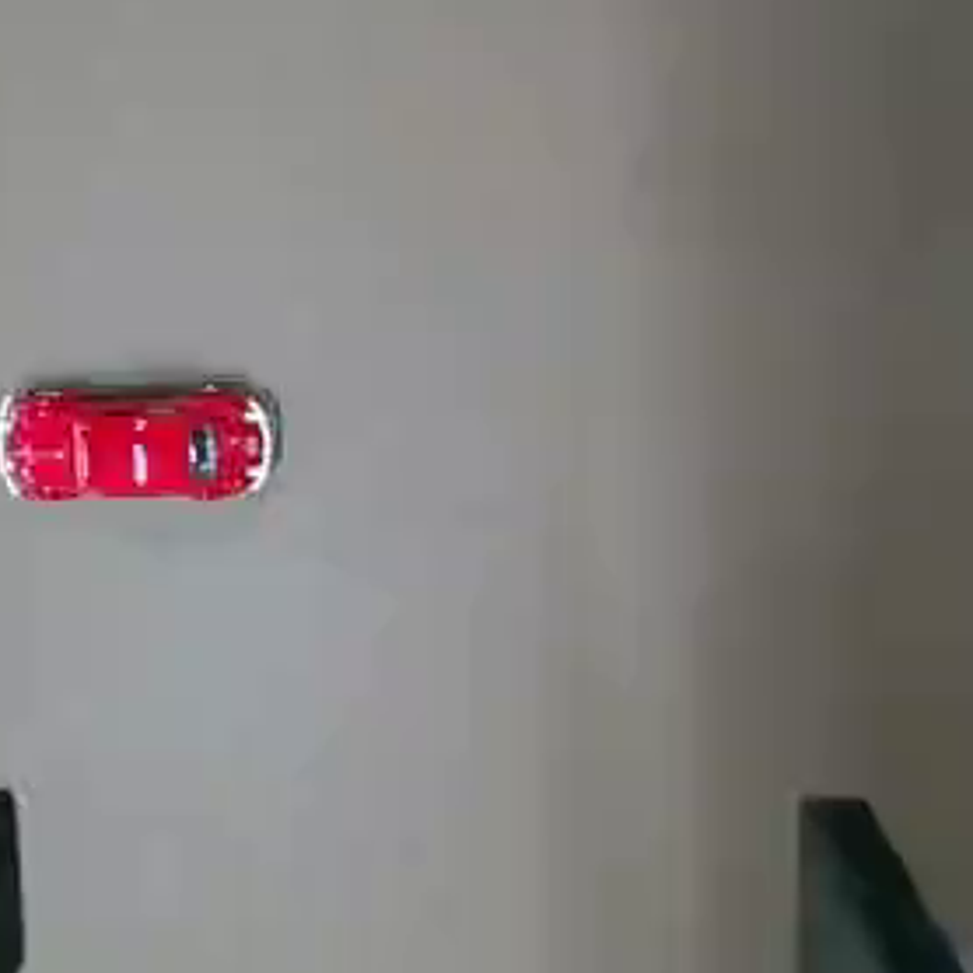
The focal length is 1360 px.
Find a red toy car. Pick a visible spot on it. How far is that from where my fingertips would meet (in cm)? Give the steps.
Where the fingertips would meet: at (417, 820), depth: about 15.6 cm
Red toy car: at (68, 446), depth: about 56.5 cm
Forward = object depth - fingertip depth = 56.5 - 15.6 = 40.9 cm
Right of the fingertips: about -16.7 cm
Down from the fingertips: about -2.3 cm
Distance = sqrt(forward^2 + right^2 + down^2) = sqrt(40.9^2 + (-16.7)^2 + (-2.3)^2) = 44.2 cm
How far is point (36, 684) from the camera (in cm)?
60.6
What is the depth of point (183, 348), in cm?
57.9
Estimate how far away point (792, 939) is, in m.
0.619
